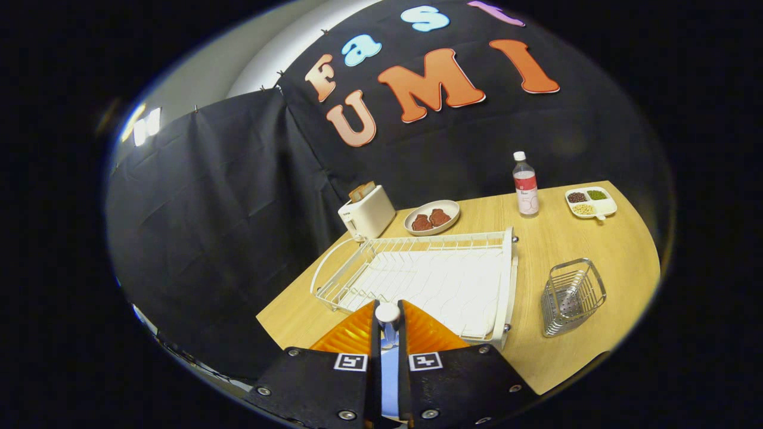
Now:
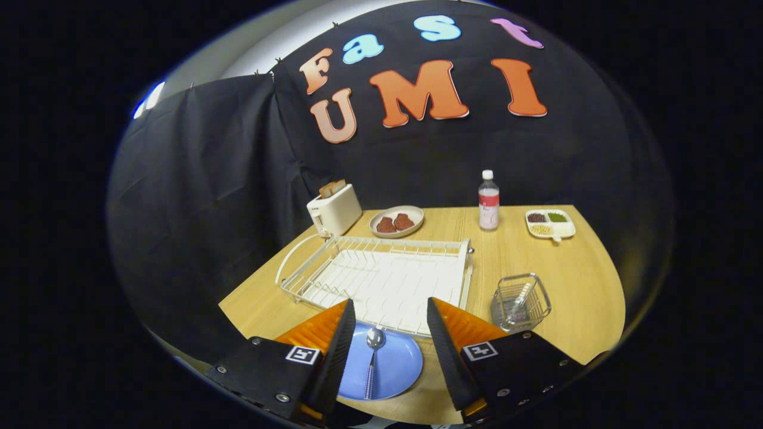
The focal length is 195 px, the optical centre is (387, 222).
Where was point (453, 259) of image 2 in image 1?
[497, 250]
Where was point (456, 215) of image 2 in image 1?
[493, 204]
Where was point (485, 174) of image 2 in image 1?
[517, 156]
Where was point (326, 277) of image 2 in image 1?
[363, 282]
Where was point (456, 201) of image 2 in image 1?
[489, 190]
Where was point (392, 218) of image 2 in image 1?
[427, 214]
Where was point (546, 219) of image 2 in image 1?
[586, 198]
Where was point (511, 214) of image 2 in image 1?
[550, 196]
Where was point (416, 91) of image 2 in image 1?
[427, 82]
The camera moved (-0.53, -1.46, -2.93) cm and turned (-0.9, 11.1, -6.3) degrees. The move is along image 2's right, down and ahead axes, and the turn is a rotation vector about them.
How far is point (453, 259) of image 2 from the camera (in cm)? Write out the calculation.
In image 1: (497, 250)
Lens distortion: too large to triangulate
Estimated depth ≈ 42.9 cm
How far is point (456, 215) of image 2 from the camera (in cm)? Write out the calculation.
In image 1: (493, 204)
Lens distortion: too large to triangulate
Estimated depth ≈ 63.6 cm
